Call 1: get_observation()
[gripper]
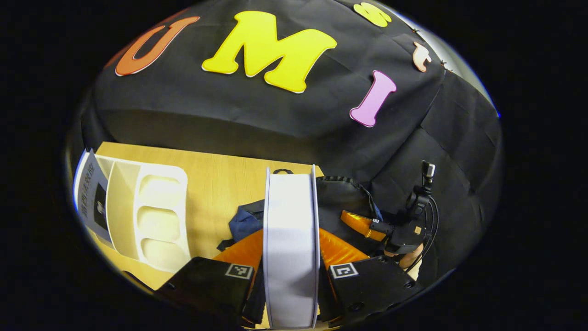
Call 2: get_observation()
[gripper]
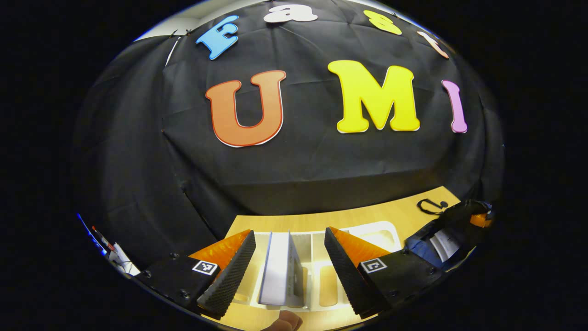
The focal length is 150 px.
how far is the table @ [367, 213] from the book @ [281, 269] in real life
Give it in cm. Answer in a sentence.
Taking depth into account, the book @ [281, 269] and the table @ [367, 213] are 48.4 cm apart.
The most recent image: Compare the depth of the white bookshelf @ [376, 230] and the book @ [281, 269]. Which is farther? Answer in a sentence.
Ranking the white bookshelf @ [376, 230] and the book @ [281, 269] by depth, the farther comes out as the white bookshelf.
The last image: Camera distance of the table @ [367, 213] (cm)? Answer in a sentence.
The table @ [367, 213] is at a depth of 51.9 cm.
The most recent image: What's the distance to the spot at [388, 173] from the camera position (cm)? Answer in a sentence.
From where the picture was taken, the spot at [388, 173] is about 50.3 cm away.
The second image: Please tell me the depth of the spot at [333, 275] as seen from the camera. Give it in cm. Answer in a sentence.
In camera coordinates, the spot at [333, 275] has a depth of 30.9 cm.
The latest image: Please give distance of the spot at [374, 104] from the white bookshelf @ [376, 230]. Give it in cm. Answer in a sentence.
A straight line from the spot at [374, 104] to the white bookshelf @ [376, 230] would be 43.7 cm long.
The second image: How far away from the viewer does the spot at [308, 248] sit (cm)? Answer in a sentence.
The range from the camera to the spot at [308, 248] is 29.1 cm.
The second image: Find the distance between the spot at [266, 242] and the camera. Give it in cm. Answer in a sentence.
The spot at [266, 242] is at a depth of 30.1 cm.
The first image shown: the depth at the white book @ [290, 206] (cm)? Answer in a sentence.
The depth at the white book @ [290, 206] is 10.7 cm.
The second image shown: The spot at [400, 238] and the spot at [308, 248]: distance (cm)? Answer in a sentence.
The direct distance between the spot at [400, 238] and the spot at [308, 248] works out to 35.9 cm.
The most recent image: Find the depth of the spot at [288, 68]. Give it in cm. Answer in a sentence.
The spot at [288, 68] sits 38.6 cm from the camera.
